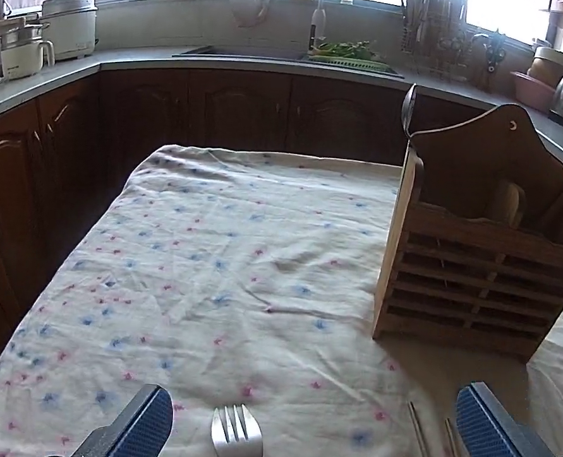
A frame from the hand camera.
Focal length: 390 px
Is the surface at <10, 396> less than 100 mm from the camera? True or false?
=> False.
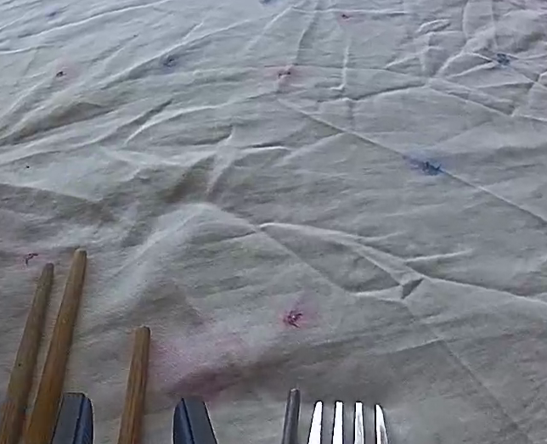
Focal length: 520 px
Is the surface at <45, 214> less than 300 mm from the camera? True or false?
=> True.
